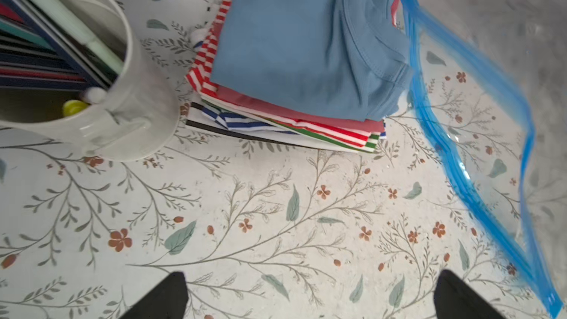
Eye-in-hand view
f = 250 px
Input: Operator check: the white pencil cup left or right of TCP? Reply in plain English.
Output: My answer: left.
Input: Operator check: the blue zip strip at <503, 89> left or right of TCP? Reply in plain English.
Output: My answer: right.
Input: Operator check: the pink garment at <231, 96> left or right of TCP? Reply in plain English.
Output: My answer: left.
Input: From where this photo was taken, how far away is the white pencil cup? No need to be exact. Reply in plain English.
Output: About 0.17 m from the camera.
Input: fingertips to the pink garment, forward component along the tool axis only? No need to be exact. Reply in plain English.
Output: Roughly 0.17 m ahead of the tips.
